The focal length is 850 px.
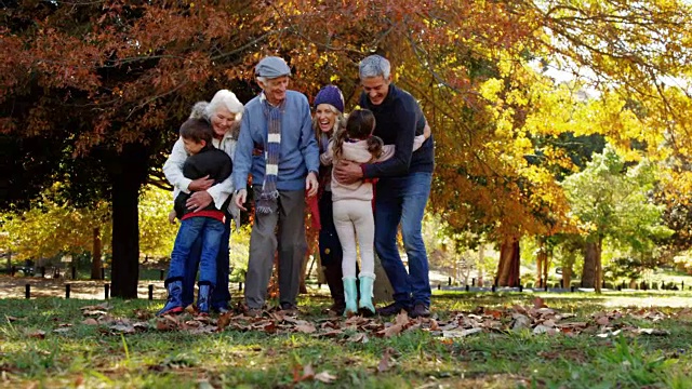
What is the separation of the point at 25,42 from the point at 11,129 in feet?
6.64

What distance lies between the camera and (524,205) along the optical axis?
18031 mm

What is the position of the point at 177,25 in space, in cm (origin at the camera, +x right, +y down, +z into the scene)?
(-208, -210, 1055)

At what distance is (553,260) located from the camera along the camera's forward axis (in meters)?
53.1

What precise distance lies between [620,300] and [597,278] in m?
15.6

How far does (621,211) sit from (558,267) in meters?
24.7

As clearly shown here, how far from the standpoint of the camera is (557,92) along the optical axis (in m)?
16.6

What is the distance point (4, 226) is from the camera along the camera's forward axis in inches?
1282

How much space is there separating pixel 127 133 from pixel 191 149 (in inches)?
262

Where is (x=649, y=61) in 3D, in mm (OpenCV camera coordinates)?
(4788, -2108, 13445)

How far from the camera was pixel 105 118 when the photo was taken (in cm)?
1287

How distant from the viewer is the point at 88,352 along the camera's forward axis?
4.15 metres

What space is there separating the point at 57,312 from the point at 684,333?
479 cm

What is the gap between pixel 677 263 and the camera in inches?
1768

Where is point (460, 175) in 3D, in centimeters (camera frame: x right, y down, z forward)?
(223, -37, 1667)

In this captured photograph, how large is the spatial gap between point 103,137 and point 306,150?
25.1ft

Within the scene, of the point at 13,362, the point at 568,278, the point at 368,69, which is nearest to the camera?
the point at 13,362

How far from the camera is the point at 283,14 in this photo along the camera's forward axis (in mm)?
9914

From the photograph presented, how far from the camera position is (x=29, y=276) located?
1708 inches

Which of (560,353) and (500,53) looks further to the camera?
(500,53)

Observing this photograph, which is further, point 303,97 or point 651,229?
point 651,229

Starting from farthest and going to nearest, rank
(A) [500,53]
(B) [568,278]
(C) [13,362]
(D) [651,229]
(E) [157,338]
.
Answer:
(B) [568,278] > (D) [651,229] > (A) [500,53] > (E) [157,338] > (C) [13,362]

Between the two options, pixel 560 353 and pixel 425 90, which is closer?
pixel 560 353
